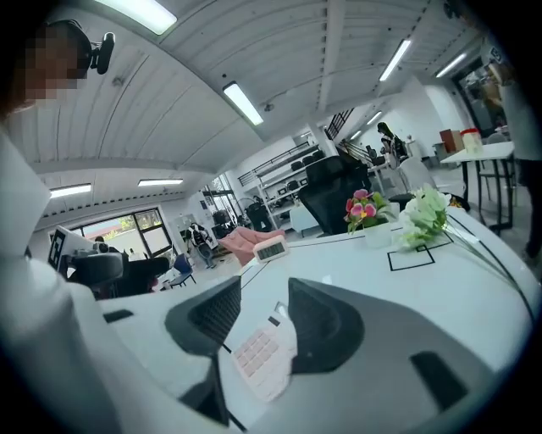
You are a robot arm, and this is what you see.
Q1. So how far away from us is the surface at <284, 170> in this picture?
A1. 3.45 m

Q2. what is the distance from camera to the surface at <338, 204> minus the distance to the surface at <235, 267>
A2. -1.89 m

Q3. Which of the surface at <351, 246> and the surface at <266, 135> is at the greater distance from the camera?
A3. the surface at <266, 135>

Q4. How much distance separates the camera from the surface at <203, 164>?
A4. 3.36 m

